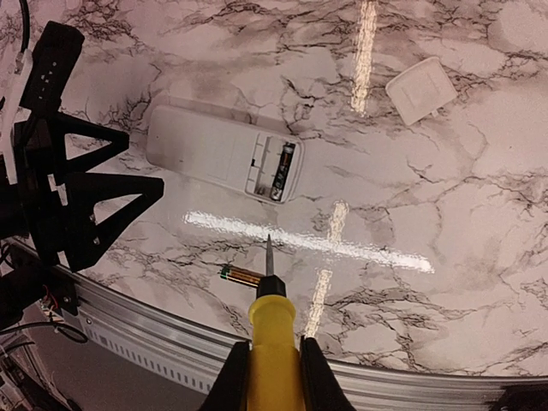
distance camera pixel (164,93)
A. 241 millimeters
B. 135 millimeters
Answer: A
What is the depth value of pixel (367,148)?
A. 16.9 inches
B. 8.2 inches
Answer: B
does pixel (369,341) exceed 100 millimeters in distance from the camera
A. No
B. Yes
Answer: B
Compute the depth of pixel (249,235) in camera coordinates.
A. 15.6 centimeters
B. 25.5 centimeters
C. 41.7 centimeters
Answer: B
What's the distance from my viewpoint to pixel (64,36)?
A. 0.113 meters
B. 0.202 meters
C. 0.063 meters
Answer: A
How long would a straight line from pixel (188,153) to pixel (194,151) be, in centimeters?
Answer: 0.6 centimeters
